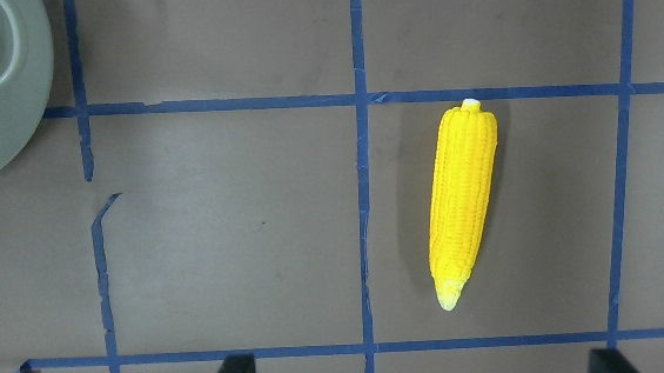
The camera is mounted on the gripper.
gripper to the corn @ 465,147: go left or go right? Right.
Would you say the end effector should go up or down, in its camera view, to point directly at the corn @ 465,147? The gripper should go up.
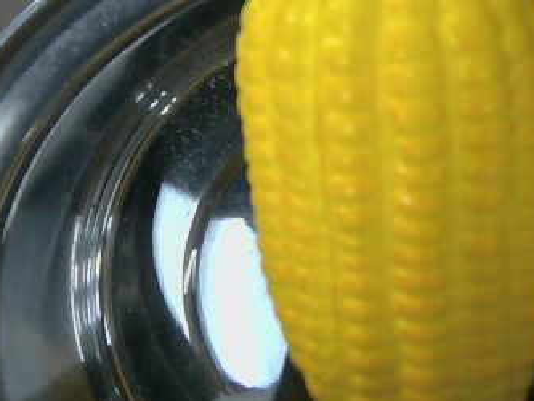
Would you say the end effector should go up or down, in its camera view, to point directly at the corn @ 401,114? The gripper should go up.
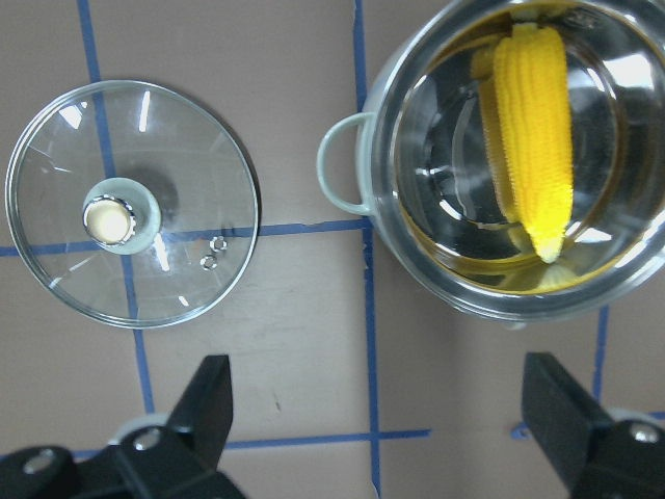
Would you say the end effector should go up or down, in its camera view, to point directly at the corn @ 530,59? The gripper should go up.
